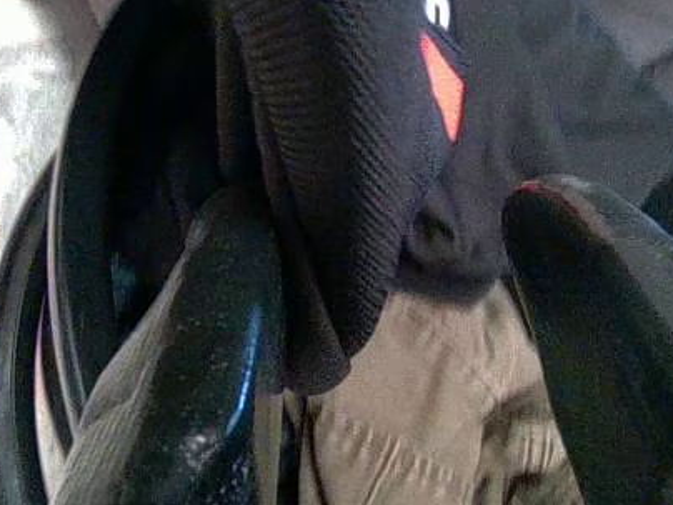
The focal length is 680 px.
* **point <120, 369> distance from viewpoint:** 7 centimeters
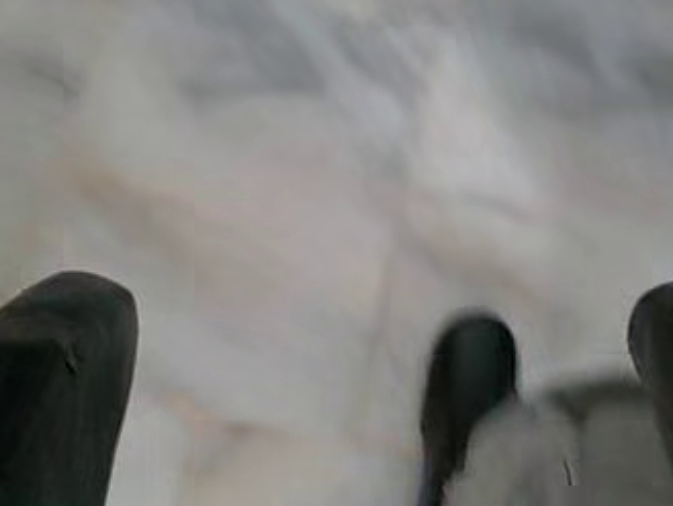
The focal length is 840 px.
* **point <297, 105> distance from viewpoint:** 67 centimeters
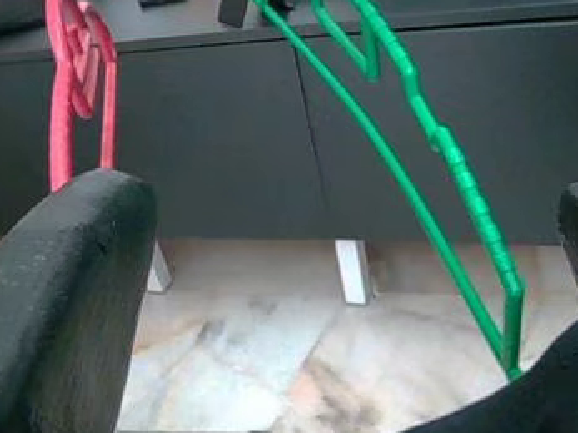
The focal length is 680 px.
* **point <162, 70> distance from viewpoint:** 90 centimeters
